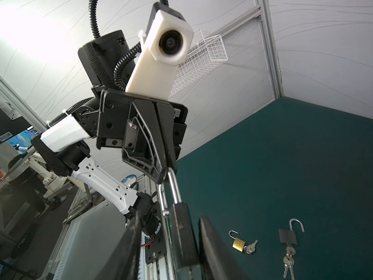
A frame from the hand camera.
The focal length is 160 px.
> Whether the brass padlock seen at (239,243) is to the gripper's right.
Yes
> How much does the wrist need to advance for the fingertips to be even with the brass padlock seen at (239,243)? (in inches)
Around 7.0 in
